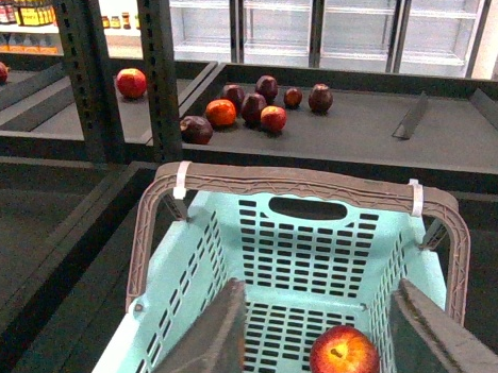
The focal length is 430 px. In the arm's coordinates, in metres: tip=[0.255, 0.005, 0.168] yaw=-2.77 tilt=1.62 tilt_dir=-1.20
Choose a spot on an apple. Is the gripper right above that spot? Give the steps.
Apple: at (344, 361)
Going straight down, the gripper lands: below the image
Error right in the image ≈ 0.079 m
Error up in the image ≈ 0.268 m
Image right, in the arm's axes = (cos(yaw), sin(yaw)) = (cos(-2.77), sin(-2.77)) = (-0.932, -0.363)
Image up, in the arm's axes = (-sin(yaw), cos(yaw)) = (0.363, -0.932)
Move = error right × image right + error up × image up = 0.079 × (-0.932, -0.363) + 0.268 × (0.363, -0.932) = (0.024, -0.278) m
Goal = tip + move = (0.255, 0.005) + (0.024, -0.278) = (0.279, -0.273) m
Distance to move = √(0.024² + (-0.278)²) = 0.279 m
Lined up (within 0.02 m)? 0.279 ≥ 0.02, so no
